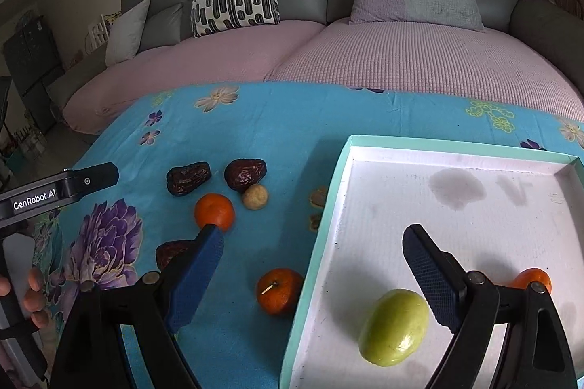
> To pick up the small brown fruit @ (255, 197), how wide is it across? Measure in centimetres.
roughly 2.7 centimetres
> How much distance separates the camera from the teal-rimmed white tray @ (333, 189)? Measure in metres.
roughly 0.193 metres
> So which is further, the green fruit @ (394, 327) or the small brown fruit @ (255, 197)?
the small brown fruit
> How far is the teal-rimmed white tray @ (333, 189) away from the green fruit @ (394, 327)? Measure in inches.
roughly 4.5 inches
